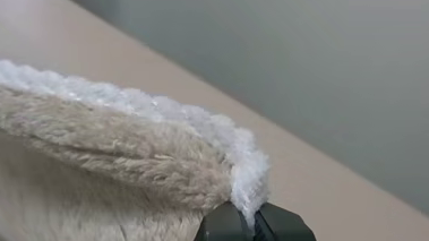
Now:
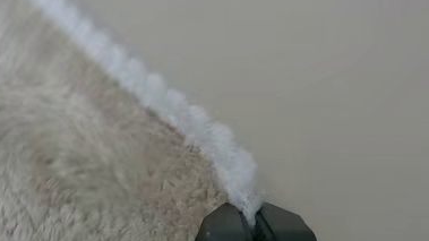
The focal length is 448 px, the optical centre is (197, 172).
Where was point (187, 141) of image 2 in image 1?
moved
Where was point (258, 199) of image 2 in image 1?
moved
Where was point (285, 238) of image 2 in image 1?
on the gripper
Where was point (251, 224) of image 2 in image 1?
on the gripper
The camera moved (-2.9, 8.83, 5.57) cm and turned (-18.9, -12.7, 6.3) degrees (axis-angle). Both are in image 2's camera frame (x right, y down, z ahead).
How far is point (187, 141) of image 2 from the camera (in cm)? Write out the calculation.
Same point in image 1: it moved, so can't triangulate
Depth ≈ 10.7 cm
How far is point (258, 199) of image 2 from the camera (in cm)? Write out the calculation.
Same point in image 1: it moved, so can't triangulate
Depth ≈ 8.4 cm
